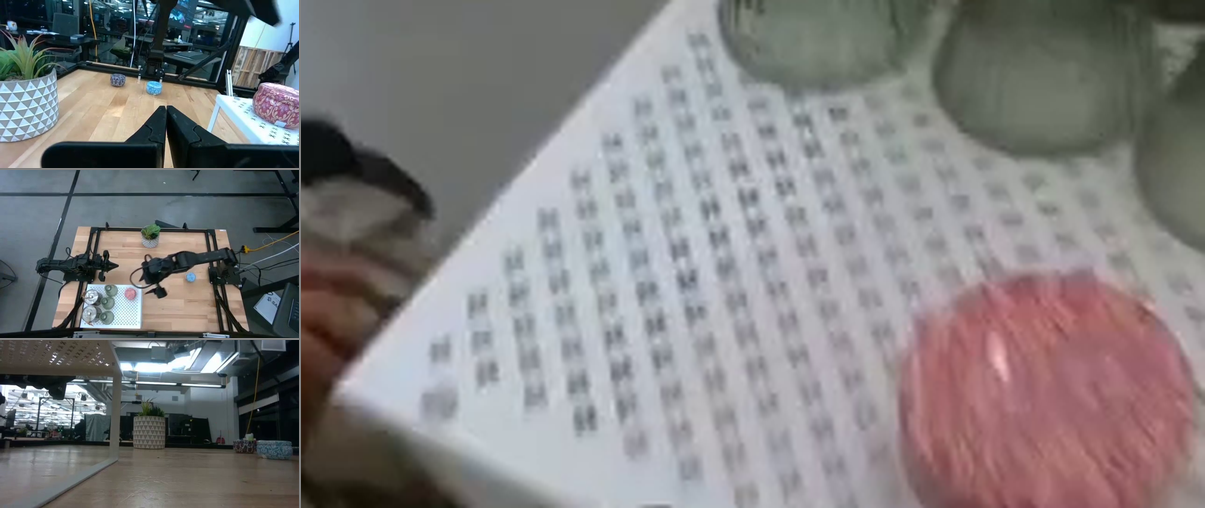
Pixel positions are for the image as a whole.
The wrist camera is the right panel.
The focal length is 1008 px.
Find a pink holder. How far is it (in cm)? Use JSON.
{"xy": [1048, 410], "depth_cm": 20.5}
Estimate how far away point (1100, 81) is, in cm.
27.9
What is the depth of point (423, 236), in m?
0.717
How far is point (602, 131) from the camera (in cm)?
30.1
